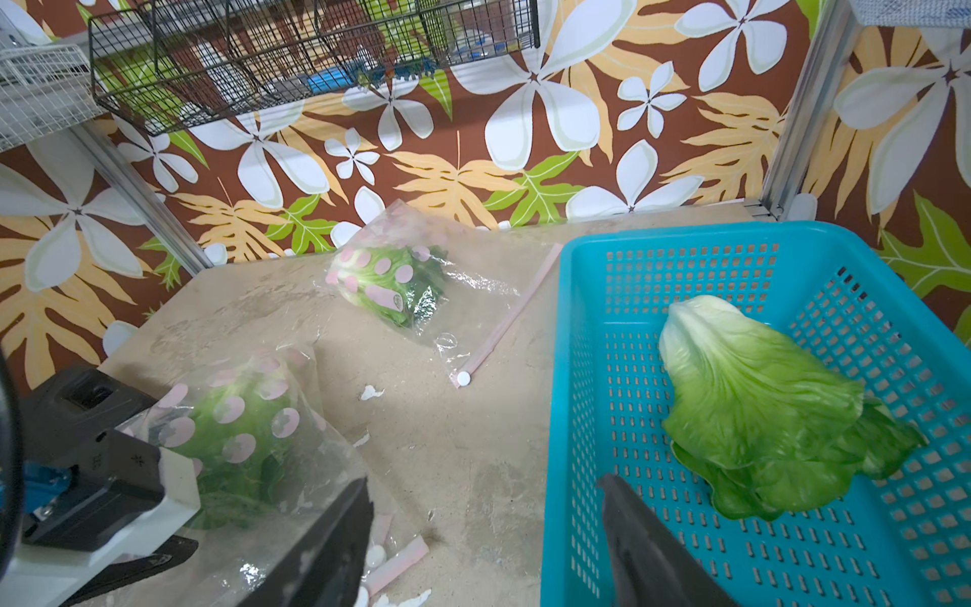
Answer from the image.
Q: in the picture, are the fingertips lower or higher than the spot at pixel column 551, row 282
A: lower
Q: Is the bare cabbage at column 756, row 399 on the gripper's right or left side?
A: right
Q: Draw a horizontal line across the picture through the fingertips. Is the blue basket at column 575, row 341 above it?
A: yes
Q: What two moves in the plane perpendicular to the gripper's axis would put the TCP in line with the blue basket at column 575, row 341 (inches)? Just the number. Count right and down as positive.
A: [3.2, 3.2]
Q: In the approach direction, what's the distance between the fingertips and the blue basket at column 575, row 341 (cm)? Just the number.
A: 20.4
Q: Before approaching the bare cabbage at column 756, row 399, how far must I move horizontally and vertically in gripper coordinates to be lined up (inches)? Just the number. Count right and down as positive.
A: [7.6, 3.1]
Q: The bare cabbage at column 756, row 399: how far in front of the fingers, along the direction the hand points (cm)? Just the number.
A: 12.7
